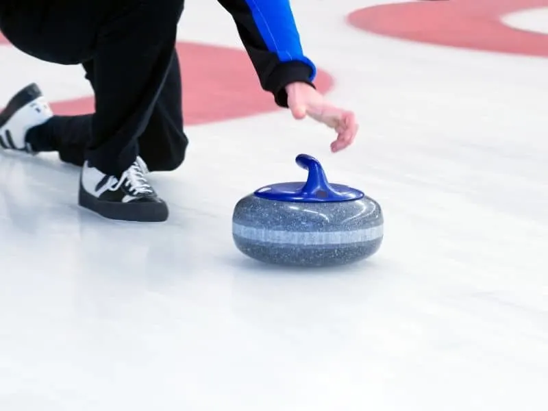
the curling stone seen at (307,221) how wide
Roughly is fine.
1 ft
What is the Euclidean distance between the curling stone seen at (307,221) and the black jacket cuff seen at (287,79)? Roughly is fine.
1 ft
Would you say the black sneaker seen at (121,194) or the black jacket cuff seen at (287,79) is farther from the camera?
the black sneaker
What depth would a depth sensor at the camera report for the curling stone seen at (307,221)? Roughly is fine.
10 ft
